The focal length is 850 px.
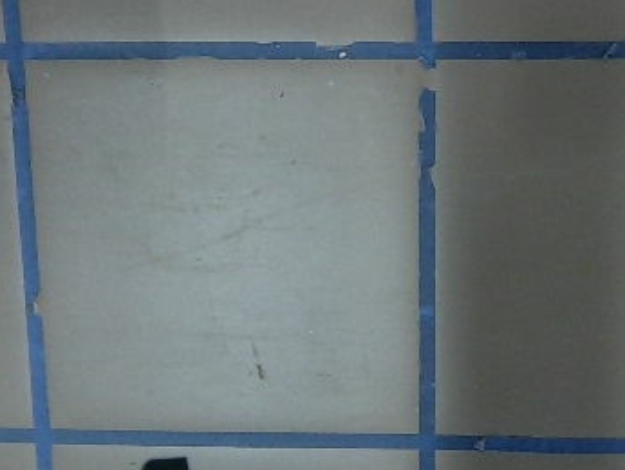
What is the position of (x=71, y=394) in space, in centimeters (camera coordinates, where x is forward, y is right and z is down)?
(55.8, -15.1, 10.0)

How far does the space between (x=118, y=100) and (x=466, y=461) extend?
30.8 centimetres

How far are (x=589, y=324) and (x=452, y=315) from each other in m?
0.083

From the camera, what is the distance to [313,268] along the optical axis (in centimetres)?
51.6

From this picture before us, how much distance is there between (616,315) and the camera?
50.1 centimetres

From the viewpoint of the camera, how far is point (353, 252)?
1.673 feet

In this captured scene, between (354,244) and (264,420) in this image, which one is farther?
(264,420)

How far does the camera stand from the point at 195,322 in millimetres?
534

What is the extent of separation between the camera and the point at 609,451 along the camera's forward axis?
525mm

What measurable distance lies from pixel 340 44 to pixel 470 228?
0.435ft

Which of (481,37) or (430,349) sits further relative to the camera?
(430,349)

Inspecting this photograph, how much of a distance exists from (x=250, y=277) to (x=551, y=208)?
186 mm

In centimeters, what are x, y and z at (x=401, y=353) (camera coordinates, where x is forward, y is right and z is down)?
(52.4, 5.5, 7.3)

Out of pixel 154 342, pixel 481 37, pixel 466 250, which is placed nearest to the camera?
pixel 481 37

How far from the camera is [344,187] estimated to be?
50.0 cm

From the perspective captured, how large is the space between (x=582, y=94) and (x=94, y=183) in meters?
0.292

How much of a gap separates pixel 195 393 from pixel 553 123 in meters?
0.276

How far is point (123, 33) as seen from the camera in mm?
489

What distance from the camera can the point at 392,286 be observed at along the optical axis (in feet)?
1.683

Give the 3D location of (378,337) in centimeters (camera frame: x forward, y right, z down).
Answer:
(52.3, 4.1, 6.2)

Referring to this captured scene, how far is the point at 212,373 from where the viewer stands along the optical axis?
54.2cm

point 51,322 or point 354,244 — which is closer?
point 354,244

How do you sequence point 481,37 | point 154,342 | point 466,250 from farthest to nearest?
point 154,342 → point 466,250 → point 481,37
